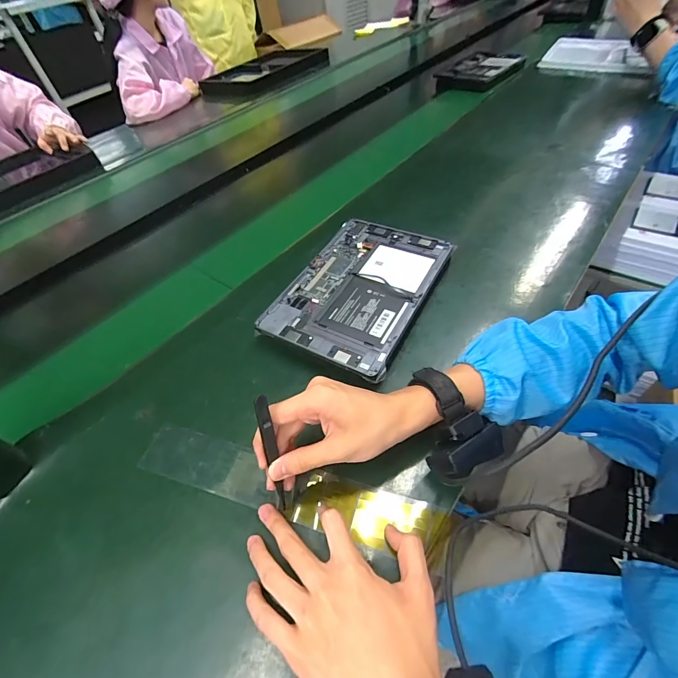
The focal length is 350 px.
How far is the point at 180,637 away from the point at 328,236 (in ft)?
1.661

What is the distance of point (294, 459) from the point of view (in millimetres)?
285

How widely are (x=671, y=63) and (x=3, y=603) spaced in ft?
4.481

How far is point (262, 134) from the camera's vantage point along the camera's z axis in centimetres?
121.7

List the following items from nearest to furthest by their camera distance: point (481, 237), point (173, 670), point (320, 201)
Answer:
point (173, 670), point (481, 237), point (320, 201)

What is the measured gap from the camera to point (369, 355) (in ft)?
1.291

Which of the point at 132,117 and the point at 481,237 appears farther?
the point at 132,117

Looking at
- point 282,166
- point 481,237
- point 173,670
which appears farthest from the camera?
point 282,166

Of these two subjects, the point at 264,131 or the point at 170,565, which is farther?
the point at 264,131

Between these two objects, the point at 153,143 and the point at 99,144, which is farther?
the point at 153,143

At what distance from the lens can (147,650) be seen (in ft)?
0.873

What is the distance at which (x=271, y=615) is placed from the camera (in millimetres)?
249

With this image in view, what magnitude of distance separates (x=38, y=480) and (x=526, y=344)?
19.77 inches

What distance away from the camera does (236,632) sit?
10.48 inches

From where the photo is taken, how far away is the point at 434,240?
1.668 ft

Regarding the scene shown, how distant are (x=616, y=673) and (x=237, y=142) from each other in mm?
1438

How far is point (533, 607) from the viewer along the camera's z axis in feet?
1.181

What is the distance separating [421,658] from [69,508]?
1.093 feet

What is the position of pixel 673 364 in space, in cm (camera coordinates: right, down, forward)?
(27.6, 2.1, 29.0)

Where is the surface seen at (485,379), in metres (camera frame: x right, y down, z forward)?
(0.136, 0.037, 0.326)

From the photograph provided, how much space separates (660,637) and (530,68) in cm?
128.1

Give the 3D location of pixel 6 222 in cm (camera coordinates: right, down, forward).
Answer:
(-79.3, -27.7, 83.6)

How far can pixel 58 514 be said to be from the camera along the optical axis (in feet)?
1.094
